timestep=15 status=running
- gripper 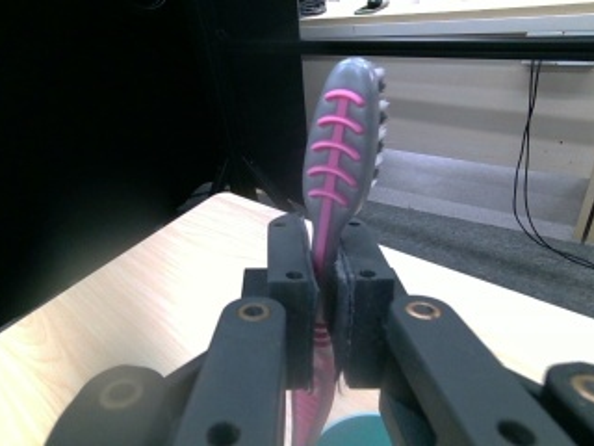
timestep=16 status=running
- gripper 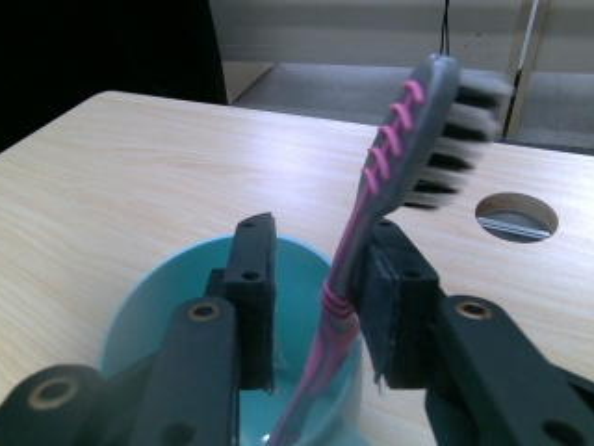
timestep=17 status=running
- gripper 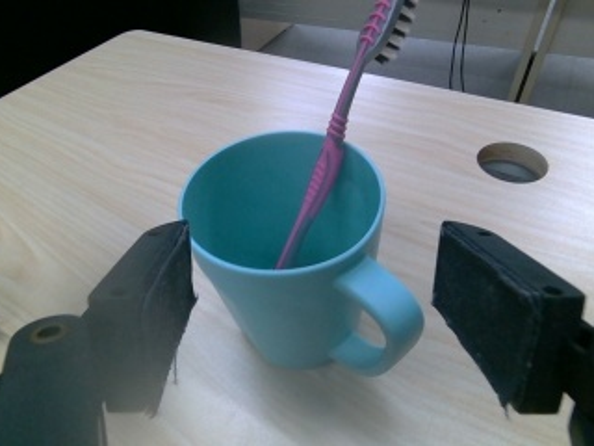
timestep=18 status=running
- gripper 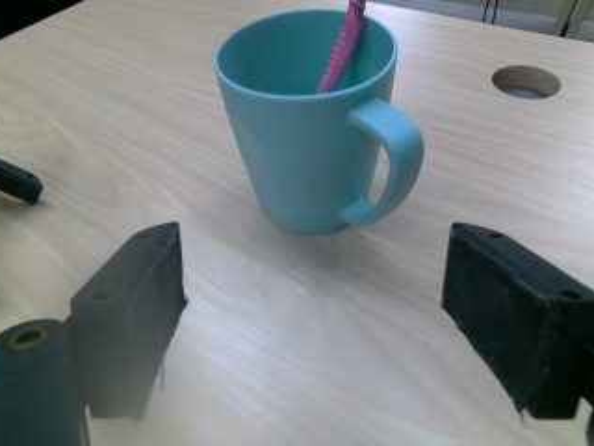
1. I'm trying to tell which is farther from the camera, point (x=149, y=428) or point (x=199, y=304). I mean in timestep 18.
Point (x=199, y=304)
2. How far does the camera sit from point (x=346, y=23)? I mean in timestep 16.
Approximately 54.1in
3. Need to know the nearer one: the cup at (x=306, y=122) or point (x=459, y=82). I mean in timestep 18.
The cup at (x=306, y=122)
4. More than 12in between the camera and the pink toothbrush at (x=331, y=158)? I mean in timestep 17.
No
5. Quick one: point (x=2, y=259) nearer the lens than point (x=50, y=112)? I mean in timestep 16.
Yes
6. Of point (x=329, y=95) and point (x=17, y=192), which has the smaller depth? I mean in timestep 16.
Point (x=17, y=192)
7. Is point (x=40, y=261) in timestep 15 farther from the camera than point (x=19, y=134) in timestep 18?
Yes
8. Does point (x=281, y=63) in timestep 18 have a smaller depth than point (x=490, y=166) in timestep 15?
Yes
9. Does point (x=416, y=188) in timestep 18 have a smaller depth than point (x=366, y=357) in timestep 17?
No
